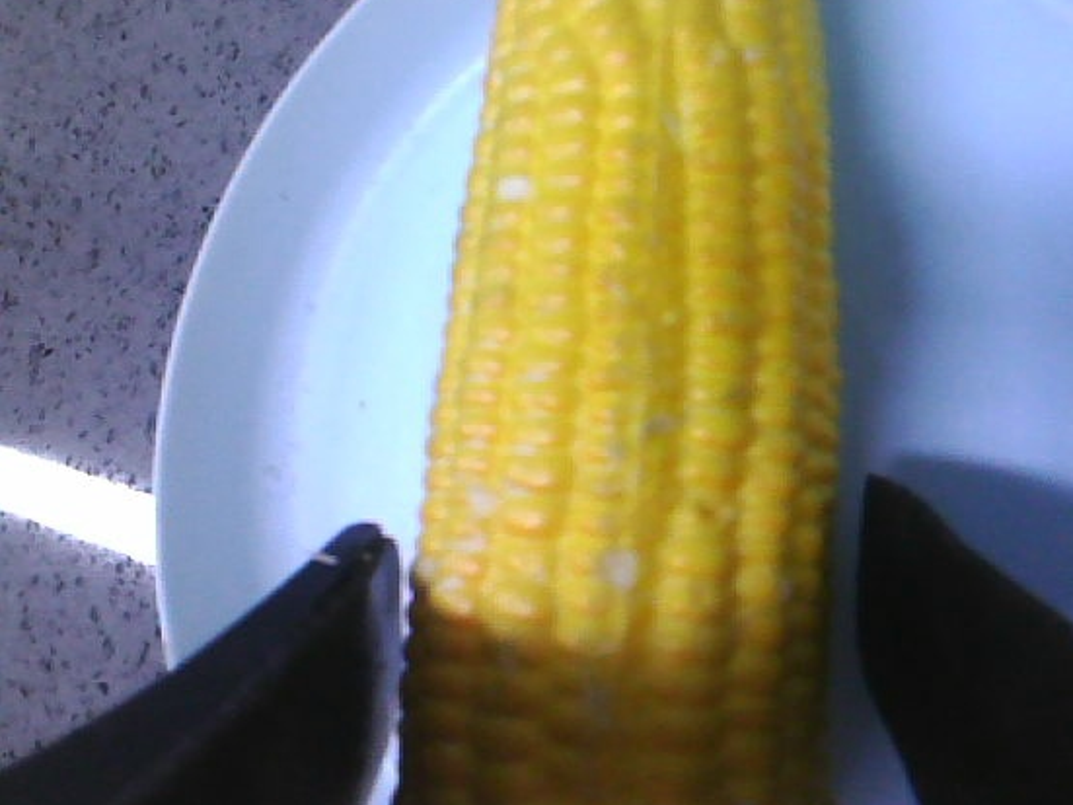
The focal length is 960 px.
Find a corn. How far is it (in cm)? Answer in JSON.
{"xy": [618, 614], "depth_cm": 9.2}
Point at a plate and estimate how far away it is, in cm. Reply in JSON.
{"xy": [1038, 59], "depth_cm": 13.8}
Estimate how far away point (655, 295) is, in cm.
10.2
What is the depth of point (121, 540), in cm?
19.4
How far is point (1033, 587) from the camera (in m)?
0.125
